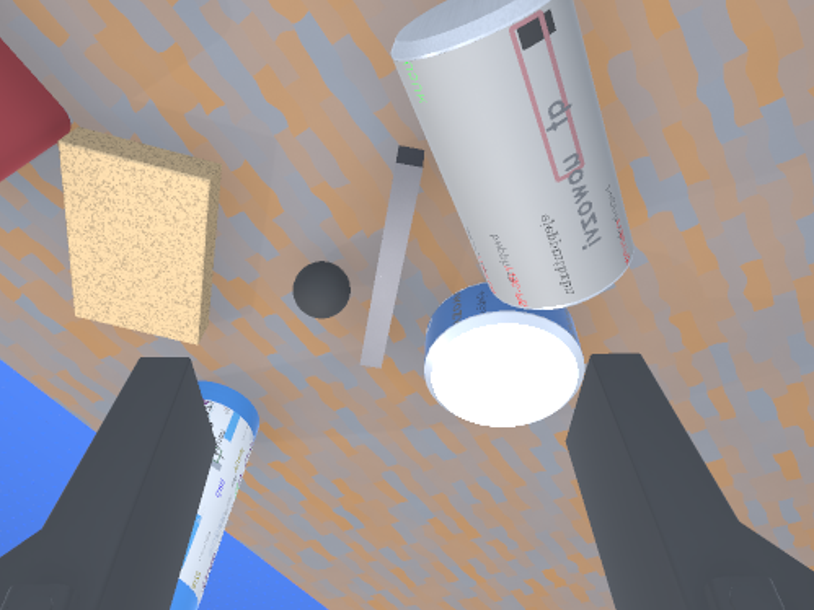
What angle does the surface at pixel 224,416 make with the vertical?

approx. 0 degrees

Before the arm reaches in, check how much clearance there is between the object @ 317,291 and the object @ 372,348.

approx. 12 millimetres

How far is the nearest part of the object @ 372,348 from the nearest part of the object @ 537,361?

approx. 22 millimetres

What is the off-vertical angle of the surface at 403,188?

approx. 90 degrees

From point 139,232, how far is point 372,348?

approx. 136 millimetres

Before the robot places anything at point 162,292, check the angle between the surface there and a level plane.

approx. 0 degrees

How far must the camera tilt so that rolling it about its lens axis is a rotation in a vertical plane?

approx. 51 degrees

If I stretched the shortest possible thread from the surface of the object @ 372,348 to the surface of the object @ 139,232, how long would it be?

approx. 85 millimetres

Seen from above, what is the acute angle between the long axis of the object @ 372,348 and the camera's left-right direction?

approx. 80 degrees

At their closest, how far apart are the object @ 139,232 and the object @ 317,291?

approx. 47 millimetres

